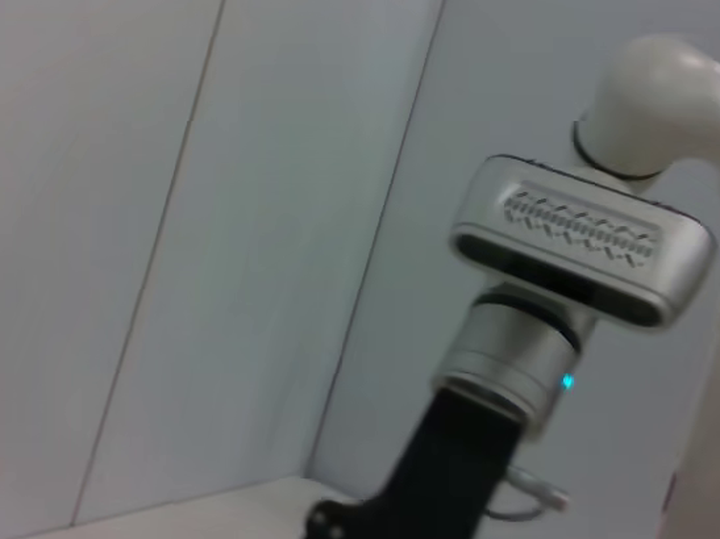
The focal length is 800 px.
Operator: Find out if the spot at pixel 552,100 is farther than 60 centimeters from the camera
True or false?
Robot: True.
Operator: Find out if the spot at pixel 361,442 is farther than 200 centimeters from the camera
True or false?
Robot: False.
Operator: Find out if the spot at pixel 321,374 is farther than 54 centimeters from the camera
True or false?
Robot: True.
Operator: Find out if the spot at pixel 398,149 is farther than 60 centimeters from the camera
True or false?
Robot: True.
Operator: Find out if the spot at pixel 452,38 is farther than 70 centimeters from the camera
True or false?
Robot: True.
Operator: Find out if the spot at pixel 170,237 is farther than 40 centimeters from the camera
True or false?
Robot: True.
